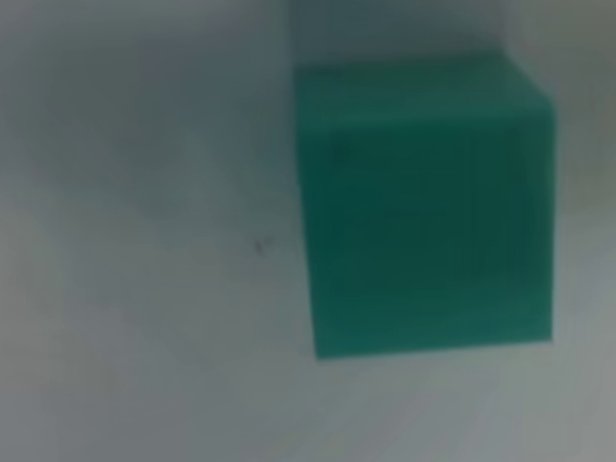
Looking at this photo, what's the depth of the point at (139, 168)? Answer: 24.2cm, roughly.
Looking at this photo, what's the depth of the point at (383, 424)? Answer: 27.1cm, roughly.
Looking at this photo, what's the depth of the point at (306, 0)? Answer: 22.9cm, roughly.
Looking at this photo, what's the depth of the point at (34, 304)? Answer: 25.3cm, roughly.
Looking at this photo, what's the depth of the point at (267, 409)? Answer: 26.7cm, roughly.
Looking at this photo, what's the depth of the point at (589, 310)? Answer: 26.1cm, roughly.
